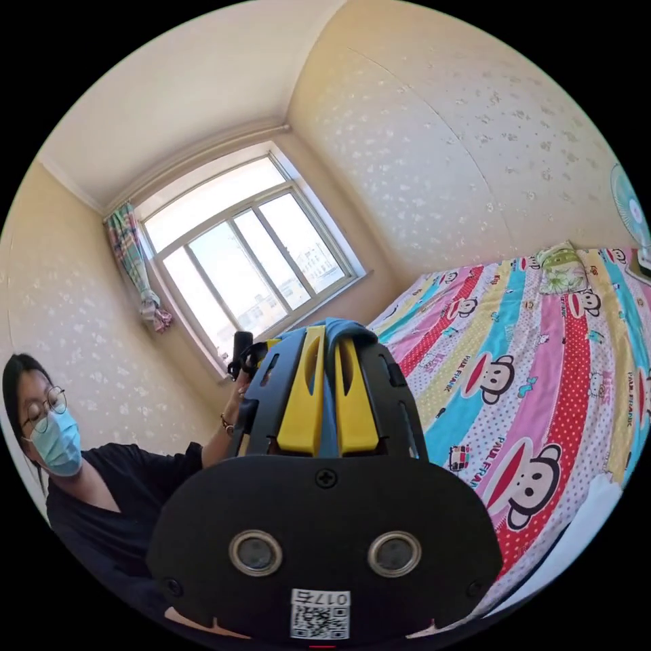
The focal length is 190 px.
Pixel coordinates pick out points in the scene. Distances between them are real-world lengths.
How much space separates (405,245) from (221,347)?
1834 millimetres

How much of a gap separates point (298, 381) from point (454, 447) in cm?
49.8

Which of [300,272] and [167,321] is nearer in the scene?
[167,321]

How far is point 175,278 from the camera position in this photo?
4.592 ft

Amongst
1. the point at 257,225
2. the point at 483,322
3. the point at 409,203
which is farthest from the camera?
the point at 257,225

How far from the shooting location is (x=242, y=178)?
154.5 centimetres

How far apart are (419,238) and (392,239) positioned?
288 millimetres

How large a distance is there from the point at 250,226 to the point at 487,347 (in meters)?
2.025

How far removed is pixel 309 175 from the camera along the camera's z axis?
1.568 metres

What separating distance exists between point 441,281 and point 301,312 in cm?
117.3

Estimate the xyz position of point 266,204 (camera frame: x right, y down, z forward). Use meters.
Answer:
(-0.607, -1.341, 1.669)

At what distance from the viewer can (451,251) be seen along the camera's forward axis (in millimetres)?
1138

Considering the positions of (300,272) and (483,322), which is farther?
(300,272)

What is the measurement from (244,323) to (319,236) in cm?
113.4

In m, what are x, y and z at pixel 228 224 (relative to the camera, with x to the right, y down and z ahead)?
(-0.953, -1.068, 1.547)

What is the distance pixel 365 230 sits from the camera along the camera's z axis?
171.4 cm

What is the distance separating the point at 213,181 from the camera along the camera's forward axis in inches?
56.76

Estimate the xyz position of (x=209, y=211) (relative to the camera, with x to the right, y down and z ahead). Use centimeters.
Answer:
(-117.2, -122.8, 147.3)

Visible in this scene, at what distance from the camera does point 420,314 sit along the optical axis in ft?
3.258

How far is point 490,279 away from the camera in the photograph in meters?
0.789

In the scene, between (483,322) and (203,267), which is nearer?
(483,322)

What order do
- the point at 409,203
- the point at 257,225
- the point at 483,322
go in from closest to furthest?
the point at 483,322
the point at 409,203
the point at 257,225

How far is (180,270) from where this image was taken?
55.58 inches
